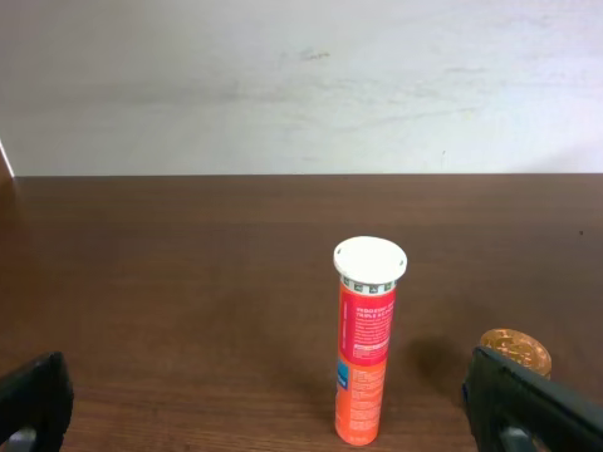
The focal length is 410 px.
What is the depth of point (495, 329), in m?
0.313
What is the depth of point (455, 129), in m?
0.567
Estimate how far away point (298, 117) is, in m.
0.587
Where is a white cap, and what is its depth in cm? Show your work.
Position in the image: (368, 258)
Edge pixels: (335, 255), (406, 264)
Size in the image = √((406 - 335)² + (264 - 255)²) = 72 px
Real size ≈ 3.2 cm
Distance from the camera = focal length · real size / size in the image = 410 · 3.2 / 72 = 18.2 cm
